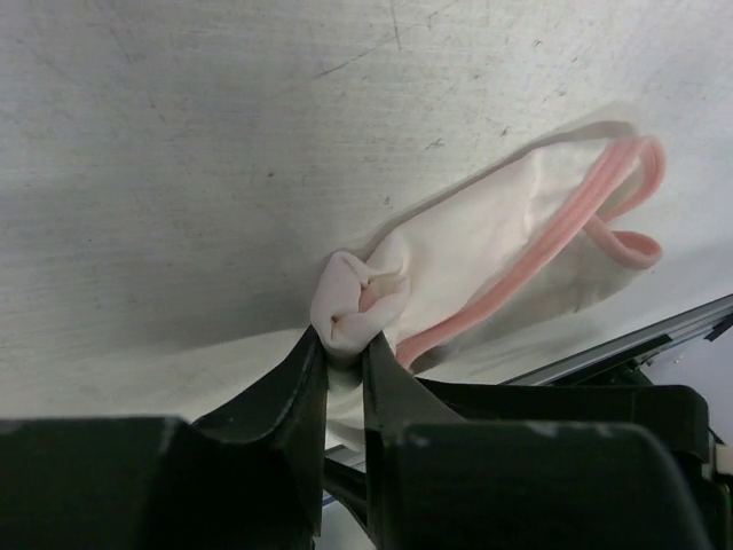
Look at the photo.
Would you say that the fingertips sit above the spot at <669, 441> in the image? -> Yes.
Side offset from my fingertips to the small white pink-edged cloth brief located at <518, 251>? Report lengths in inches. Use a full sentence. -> Taken left-right from the claw, the small white pink-edged cloth brief located at <518, 251> is located 2.5 in right.
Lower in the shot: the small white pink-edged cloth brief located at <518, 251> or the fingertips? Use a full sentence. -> In the shot, the fingertips appear lower than the small white pink-edged cloth brief located at <518, 251>.
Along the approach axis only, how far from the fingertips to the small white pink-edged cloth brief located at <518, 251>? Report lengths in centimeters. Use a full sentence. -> Projected onto the approach axis, the distance from the fingertips to the small white pink-edged cloth brief located at <518, 251> comes to 3.7 cm.
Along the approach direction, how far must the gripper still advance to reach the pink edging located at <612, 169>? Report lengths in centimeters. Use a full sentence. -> Along the gripper's pointing direction, the pink edging located at <612, 169> lies ahead of the fingertips by 5.3 cm.
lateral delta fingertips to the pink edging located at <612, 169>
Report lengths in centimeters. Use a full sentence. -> Seen from the wrist camera, the pink edging located at <612, 169> is offset from the fingertips by 9.3 cm right.
